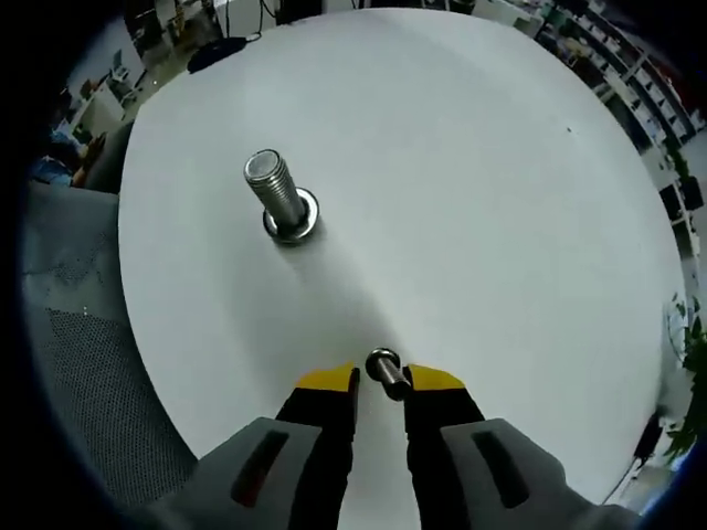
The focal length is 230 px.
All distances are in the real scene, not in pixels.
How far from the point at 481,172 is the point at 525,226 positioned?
2.33 inches

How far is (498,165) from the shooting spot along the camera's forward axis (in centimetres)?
17.6

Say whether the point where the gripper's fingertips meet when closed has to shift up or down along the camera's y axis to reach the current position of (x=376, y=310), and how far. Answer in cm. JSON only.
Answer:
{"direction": "up", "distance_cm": 2.7}

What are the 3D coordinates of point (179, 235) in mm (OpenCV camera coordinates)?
(-154, -23, 140)

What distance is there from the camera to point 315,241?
14.7 centimetres

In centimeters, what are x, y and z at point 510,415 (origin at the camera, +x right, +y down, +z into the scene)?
(10.8, 11.7, 12.9)

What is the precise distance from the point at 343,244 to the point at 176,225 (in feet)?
0.477

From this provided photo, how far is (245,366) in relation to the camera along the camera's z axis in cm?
12.5

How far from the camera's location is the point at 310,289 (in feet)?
0.459

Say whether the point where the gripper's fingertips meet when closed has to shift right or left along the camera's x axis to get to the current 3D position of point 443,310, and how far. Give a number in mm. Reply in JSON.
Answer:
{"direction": "right", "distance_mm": 35}

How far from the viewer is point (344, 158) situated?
0.163 meters

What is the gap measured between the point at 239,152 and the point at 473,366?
0.807ft

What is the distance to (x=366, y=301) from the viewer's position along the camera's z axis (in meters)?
0.141

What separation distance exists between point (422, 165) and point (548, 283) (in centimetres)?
14.4

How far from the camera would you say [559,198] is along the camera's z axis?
178 mm

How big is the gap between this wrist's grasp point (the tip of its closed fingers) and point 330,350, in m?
0.036

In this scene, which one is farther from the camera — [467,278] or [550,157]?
[550,157]

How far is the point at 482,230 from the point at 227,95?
30.7 centimetres

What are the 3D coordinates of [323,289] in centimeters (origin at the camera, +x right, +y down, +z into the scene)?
(-3.0, 1.5, 14.1)

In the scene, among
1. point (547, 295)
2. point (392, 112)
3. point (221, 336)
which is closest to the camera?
point (221, 336)

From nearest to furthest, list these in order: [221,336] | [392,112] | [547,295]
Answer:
[221,336], [547,295], [392,112]

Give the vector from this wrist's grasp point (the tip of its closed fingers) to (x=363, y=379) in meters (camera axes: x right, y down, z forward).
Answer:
(-0.016, 0.014, 0.002)

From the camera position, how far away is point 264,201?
10.3 cm

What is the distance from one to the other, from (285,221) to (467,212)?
0.127 m

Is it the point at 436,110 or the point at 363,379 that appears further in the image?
the point at 436,110

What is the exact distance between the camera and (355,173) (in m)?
0.161

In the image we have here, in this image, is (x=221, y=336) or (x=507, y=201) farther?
(x=507, y=201)
